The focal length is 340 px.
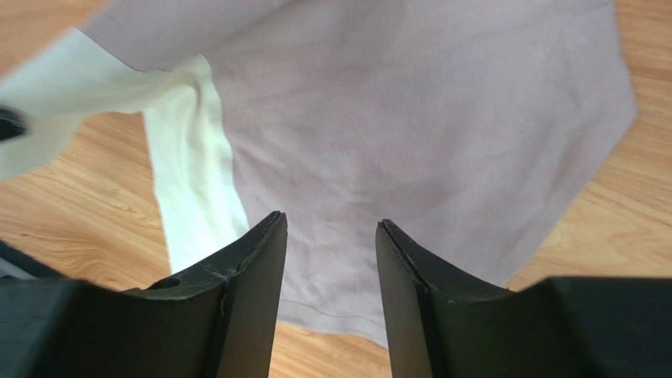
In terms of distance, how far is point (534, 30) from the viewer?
0.544 ft

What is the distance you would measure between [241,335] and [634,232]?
18.7 cm

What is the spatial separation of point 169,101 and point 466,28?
0.193m

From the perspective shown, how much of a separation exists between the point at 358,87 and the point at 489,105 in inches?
2.77

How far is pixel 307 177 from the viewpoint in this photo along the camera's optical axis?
0.686ft

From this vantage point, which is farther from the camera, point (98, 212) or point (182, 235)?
point (98, 212)

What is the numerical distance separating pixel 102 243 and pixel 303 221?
17.5 centimetres

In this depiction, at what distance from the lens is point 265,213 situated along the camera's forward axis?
0.221 meters

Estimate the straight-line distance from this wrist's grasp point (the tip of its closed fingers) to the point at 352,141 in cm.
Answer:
6.7

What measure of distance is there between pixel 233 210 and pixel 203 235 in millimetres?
32

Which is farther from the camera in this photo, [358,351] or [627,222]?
[358,351]

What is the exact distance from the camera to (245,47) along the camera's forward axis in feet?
0.699

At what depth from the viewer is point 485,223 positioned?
0.181 metres

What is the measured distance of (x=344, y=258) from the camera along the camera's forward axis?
20.7cm

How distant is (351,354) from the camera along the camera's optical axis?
0.212m

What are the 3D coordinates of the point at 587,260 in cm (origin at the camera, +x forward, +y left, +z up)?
(16.9, -12.9, -3.6)

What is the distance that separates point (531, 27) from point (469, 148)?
0.214 feet

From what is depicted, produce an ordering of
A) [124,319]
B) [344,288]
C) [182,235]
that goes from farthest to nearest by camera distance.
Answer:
1. [182,235]
2. [344,288]
3. [124,319]

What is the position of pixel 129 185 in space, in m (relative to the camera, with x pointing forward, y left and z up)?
(0.253, 0.152, 0.002)

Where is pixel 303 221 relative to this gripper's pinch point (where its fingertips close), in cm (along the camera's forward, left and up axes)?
(6.4, 1.7, -0.4)

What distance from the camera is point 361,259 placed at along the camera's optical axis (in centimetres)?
20.4

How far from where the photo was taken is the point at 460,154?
18.2cm

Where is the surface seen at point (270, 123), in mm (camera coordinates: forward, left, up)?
(213, 39, 41)

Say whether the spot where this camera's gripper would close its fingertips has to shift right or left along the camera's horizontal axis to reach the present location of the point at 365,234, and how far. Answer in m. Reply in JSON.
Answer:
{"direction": "right", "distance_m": 0.021}

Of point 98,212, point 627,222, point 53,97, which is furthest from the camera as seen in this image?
point 98,212

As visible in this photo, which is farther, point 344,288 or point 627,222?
point 344,288

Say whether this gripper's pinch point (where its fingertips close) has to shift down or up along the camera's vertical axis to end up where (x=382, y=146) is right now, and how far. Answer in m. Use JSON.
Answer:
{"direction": "up", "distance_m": 0.041}
